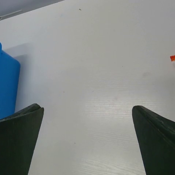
Prompt: How far off is point x=126, y=145 from whoever took this picture?
A: 16.0 inches
B: 9.6 inches
C: 26.6 inches
D: 44.2 inches
Response: A

Prompt: From where the camera sits, does point x=141, y=119 lie nearer than point x=46, y=164?
A: No
B: Yes
Response: B

Prompt: Say how far point x=141, y=119 is from point x=46, y=164.
A: 5.2 inches
B: 34.7 inches
C: 18.4 inches
D: 9.8 inches
Response: C

Prompt: Point x=77, y=98 is how far from the camera?
A: 11.3 inches
B: 20.0 inches
Response: B

Prompt: I want to know how far point x=157, y=42 is from the camera.
A: 17.2 inches
B: 32.3 inches
Response: A

Prompt: What's the z-distance of point x=27, y=156 from the camera?
A: 7.5 inches
B: 4.6 inches
C: 2.8 inches
D: 12.2 inches
Response: B

Prompt: What distance is point x=159, y=24 from the camera at?
A: 17.6 inches
B: 11.6 inches
C: 26.5 inches
Response: A

Prompt: Please compute the straight-line distance between point x=27, y=156 and point x=77, y=98.
A: 8.9 inches
B: 15.4 inches
C: 3.0 inches
D: 5.1 inches
Response: B

